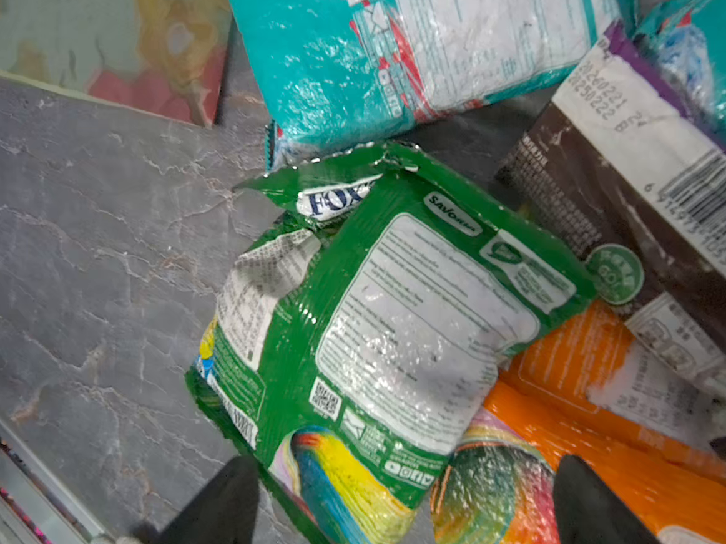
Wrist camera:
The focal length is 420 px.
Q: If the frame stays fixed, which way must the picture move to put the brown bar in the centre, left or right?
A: left
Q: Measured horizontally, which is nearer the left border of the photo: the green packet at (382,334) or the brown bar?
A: the green packet
